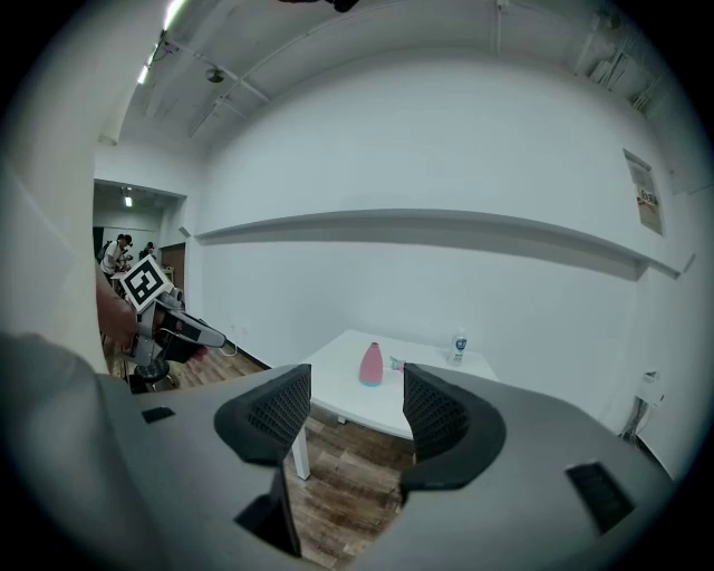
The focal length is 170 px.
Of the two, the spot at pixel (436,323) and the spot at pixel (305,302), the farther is the spot at pixel (305,302).
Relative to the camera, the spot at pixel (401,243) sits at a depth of 993 millimeters.
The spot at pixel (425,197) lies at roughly 781 millimeters from the camera.
